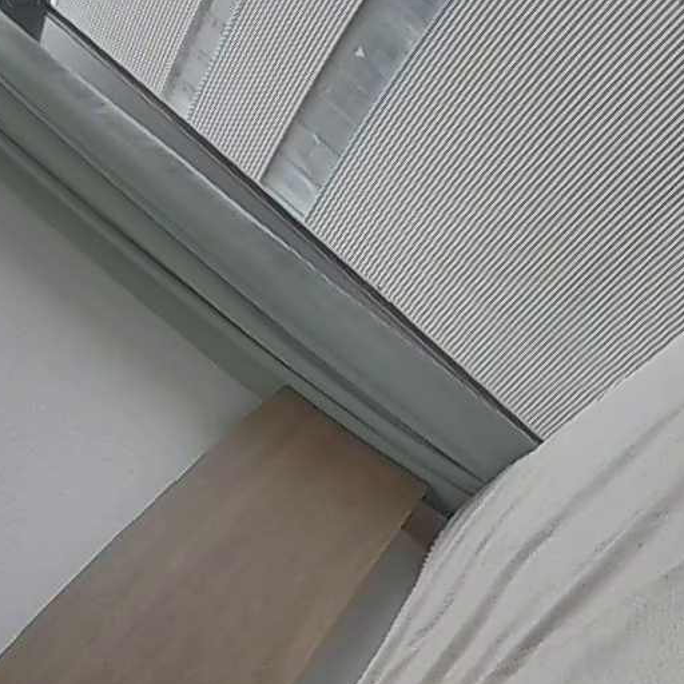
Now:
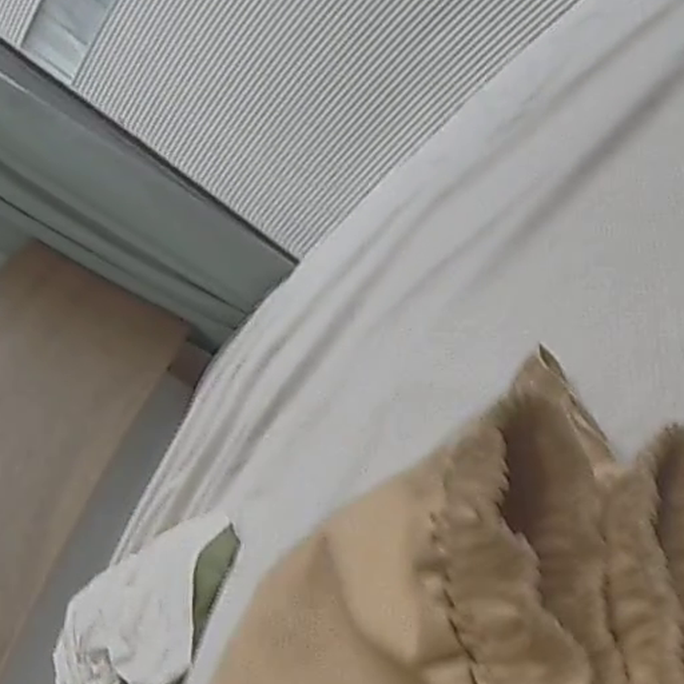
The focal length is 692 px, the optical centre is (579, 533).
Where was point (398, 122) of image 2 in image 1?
[645, 314]
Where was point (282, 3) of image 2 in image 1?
[540, 195]
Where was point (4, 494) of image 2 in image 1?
[241, 631]
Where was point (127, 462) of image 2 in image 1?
[358, 613]
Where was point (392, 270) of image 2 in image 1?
[683, 503]
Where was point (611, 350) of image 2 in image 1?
out of view
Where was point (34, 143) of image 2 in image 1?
[298, 303]
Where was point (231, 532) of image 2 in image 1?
out of view
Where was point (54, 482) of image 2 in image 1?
[289, 626]
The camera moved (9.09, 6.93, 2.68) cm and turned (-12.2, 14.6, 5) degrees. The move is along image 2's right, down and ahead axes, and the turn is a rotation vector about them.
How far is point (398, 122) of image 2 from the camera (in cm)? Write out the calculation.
Same point in image 1: (645, 314)
Lens distortion: too large to triangulate
Depth by eye ≈ 109.8 cm
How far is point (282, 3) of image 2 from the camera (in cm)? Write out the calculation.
Same point in image 1: (540, 195)
Lens distortion: too large to triangulate
Depth by eye ≈ 93.0 cm
